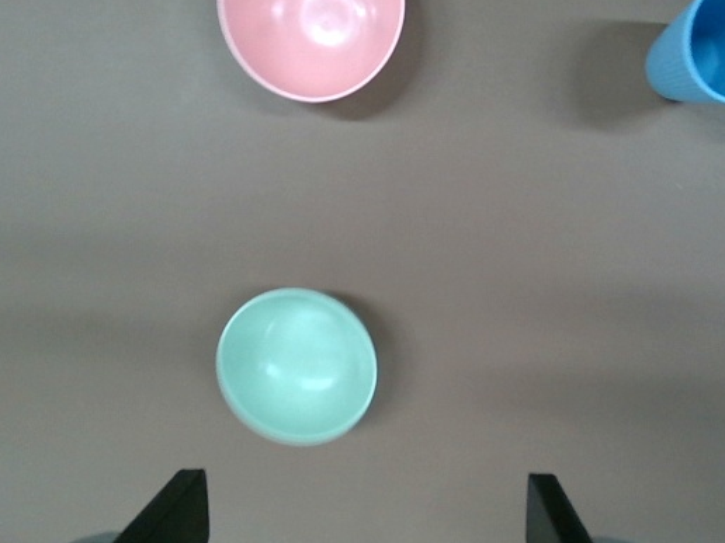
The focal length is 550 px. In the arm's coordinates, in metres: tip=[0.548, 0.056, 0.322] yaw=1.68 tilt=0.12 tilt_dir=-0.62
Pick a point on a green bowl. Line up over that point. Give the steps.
Green bowl: pixel (297, 355)
Where the gripper would land: (421, 279)
Error right in the image ≈ -0.116 m
Error up in the image ≈ -0.072 m
Image right, in the arm's axes = (cos(yaw), sin(yaw)) = (cos(1.68), sin(1.68)) = (-0.109, 0.994)
Image up, in the arm's axes = (-sin(yaw), cos(yaw)) = (-0.994, -0.109)
Move = error right · image right + error up · image up = -0.116 · (-0.109, 0.994) + (-0.072) · (-0.994, -0.109) = (0.084, -0.107) m
New position = tip + move = (0.548, 0.056) + (0.084, -0.107) = (0.632, -0.051) m
Distance to move = √(0.084² + (-0.107)²) = 0.136 m
Lined up already (within 0.02 m)? 0.136 ≥ 0.02, so no
